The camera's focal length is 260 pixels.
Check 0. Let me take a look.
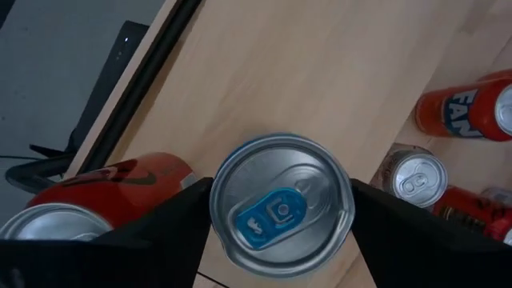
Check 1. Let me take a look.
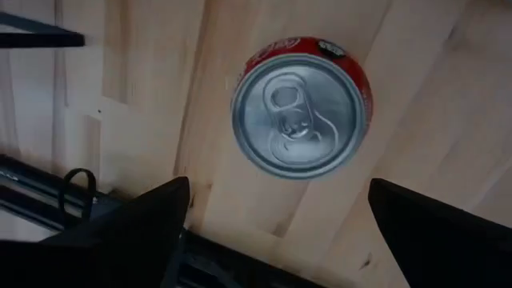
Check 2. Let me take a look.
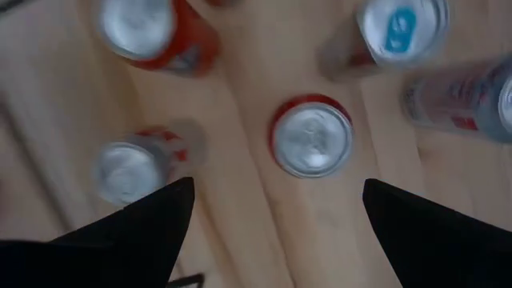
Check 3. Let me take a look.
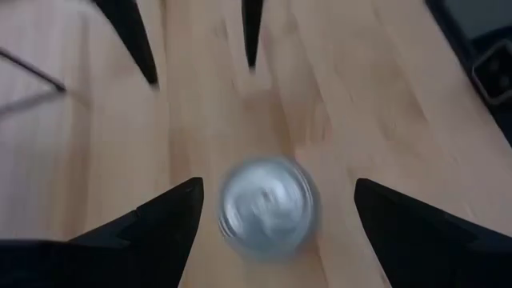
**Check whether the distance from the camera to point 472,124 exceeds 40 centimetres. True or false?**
false

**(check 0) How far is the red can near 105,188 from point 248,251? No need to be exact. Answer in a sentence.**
The vector from the red can near 105,188 to point 248,251 has a length of 7 centimetres.

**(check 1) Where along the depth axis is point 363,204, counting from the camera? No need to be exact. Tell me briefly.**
Looking through the camera, point 363,204 is about 24 centimetres away.

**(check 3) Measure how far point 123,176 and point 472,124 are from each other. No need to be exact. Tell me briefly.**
From point 123,176 to point 472,124 it is 38 centimetres.

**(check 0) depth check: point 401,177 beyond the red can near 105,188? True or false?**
true

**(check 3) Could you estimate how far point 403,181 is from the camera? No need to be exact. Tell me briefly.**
The camera's distance to point 403,181 comes out to 25 centimetres.

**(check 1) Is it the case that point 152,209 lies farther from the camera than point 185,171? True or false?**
false

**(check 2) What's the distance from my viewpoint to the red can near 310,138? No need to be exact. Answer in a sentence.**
Along the camera's viewing axis, the red can near 310,138 is 18 centimetres out.

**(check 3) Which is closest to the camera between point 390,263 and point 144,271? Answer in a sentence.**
Of point 390,263 and point 144,271, the one in front from the camera's view is point 144,271.

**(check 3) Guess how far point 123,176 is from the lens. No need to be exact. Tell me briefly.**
Measured from the camera, point 123,176 is 31 centimetres away.

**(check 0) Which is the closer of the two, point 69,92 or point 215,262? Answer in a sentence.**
Checking point 69,92 against point 215,262, the one with less depth is point 215,262.

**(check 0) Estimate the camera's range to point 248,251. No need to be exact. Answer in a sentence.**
Seen from the camera, point 248,251 lies at a depth of 8 centimetres.

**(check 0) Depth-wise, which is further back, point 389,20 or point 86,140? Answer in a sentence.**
Between point 389,20 and point 86,140, the object deeper in the scene is point 86,140.

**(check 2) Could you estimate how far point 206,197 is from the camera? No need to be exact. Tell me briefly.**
The distance between the lens and point 206,197 is 32 centimetres.

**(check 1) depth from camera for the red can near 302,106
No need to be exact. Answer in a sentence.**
The scene depth at the red can near 302,106 is 10 centimetres.

